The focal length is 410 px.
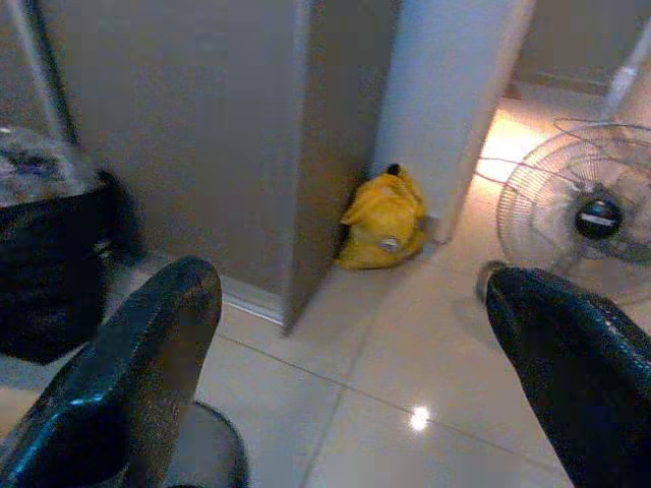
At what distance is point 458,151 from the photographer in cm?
112.6

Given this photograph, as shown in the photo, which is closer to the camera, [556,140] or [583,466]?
[583,466]

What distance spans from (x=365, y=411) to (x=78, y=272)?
695 millimetres

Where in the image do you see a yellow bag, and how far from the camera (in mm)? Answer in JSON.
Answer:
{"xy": [385, 221], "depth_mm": 1069}

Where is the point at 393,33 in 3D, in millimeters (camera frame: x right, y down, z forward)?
(163, -500, 996)

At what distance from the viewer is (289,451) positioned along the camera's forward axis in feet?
2.62

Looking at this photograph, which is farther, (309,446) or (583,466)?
(309,446)

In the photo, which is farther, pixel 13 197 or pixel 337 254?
pixel 337 254

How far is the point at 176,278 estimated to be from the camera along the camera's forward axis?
3.32 inches

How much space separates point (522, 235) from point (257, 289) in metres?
0.71

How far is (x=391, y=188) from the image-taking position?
1.09 metres

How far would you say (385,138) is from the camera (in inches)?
46.35

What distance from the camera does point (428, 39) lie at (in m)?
0.99

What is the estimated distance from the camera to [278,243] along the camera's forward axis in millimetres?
926

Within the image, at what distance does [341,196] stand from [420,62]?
38.9 cm

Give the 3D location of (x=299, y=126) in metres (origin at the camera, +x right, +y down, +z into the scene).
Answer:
(-0.046, -0.198, 0.725)

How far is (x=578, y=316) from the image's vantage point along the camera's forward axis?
2.82 inches
